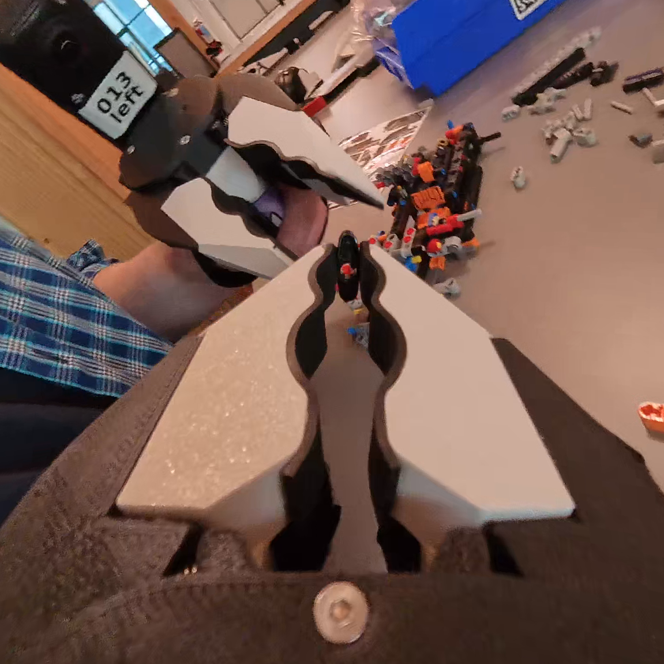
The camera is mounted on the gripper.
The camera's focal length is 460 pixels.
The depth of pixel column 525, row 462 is 0.071 meters.
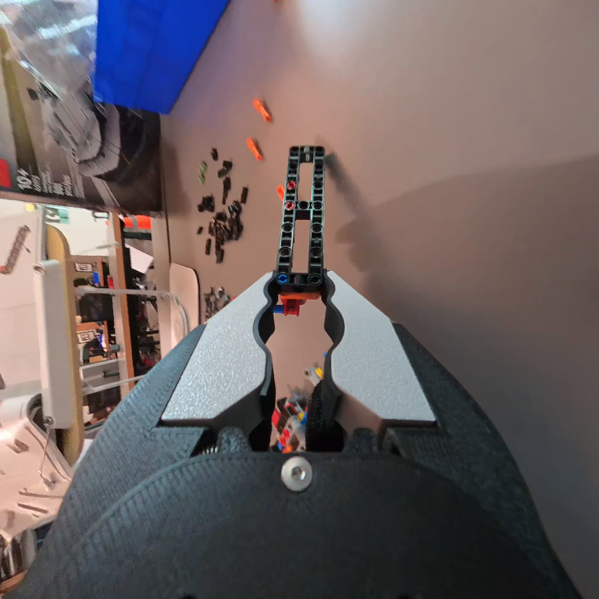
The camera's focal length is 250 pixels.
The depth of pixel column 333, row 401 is 0.072 meters.
